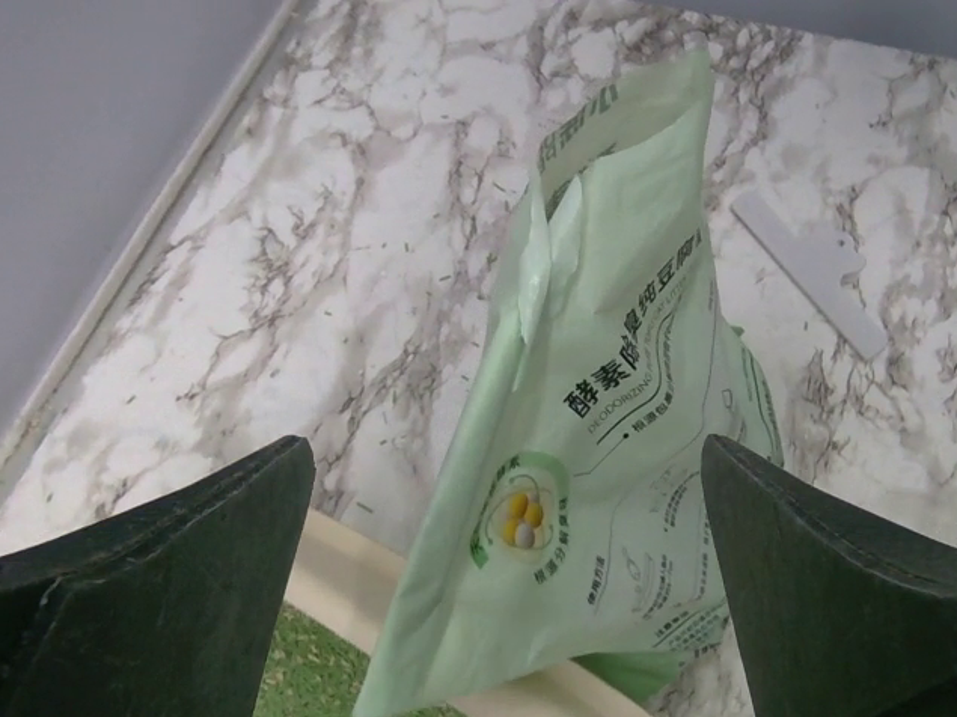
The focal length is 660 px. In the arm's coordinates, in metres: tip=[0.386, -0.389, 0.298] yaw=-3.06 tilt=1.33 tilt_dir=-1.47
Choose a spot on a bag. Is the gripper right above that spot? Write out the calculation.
Bag: pixel (564, 571)
Going straight down, the gripper lands at: (537, 536)
Error right in the image: about 0.009 m
Error up in the image: about -0.011 m
Image right, in the arm's axes = (cos(yaw), sin(yaw)) = (cos(-3.06), sin(-3.06)) = (-0.997, -0.082)
Image up, in the arm's axes = (-sin(yaw), cos(yaw)) = (0.082, -0.997)
Move = error right * image right + error up * image up = 0.009 * (-0.997, -0.082) + (-0.011) * (0.082, -0.997) = (-0.010, 0.010) m
Goal = tip + move = (0.386, -0.389) + (-0.010, 0.010) = (0.376, -0.379) m
Length of the move = sqrt((-0.010)^2 + 0.010^2) = 0.014 m
Lined up (within 0.02 m)? 0.014 < 0.02, so yes
